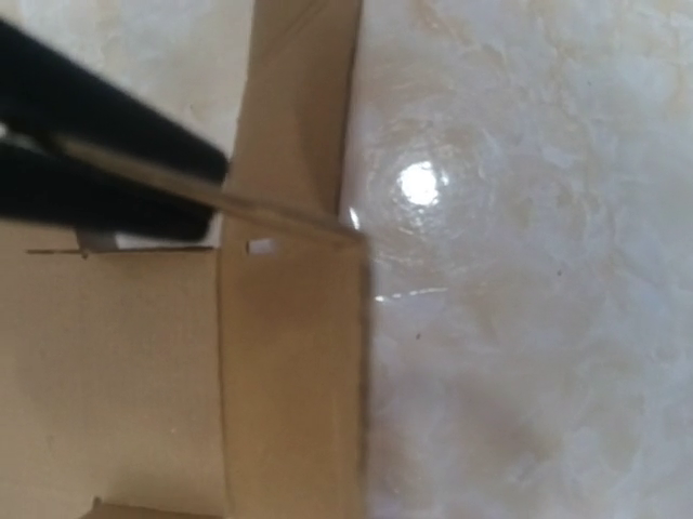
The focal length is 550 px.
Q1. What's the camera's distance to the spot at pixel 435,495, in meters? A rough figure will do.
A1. 0.21

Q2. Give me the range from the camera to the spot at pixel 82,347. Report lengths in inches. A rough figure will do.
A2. 8

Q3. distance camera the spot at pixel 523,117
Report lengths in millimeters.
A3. 218

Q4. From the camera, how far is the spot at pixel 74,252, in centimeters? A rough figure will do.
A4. 21

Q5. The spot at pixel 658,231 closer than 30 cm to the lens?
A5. Yes.

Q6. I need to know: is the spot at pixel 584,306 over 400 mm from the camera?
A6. No.

